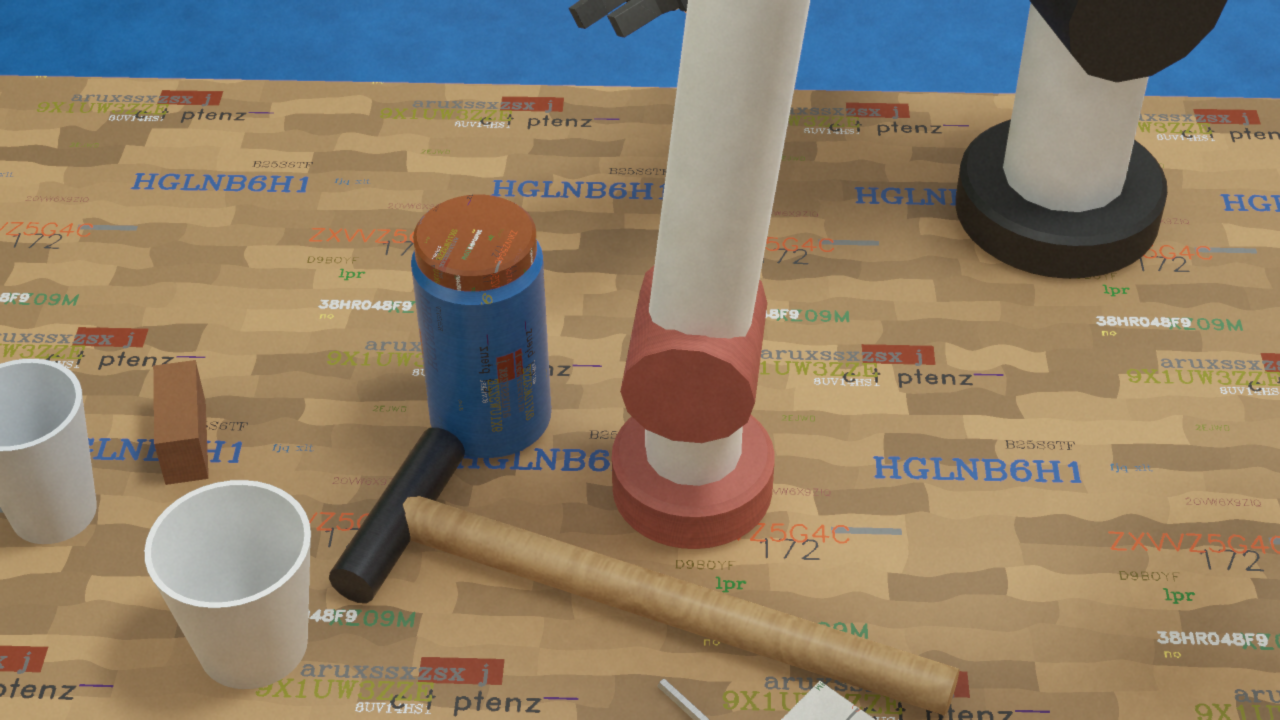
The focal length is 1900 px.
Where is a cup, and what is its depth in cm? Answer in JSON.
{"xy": [231, 564], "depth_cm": 99.5}
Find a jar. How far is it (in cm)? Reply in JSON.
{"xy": [483, 323], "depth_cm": 100.8}
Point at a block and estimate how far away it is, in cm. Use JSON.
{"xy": [180, 422], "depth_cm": 106.5}
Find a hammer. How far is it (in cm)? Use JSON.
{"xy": [614, 583], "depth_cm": 99.7}
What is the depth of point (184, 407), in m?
1.073
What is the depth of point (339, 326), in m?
1.169
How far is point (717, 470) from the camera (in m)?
1.025
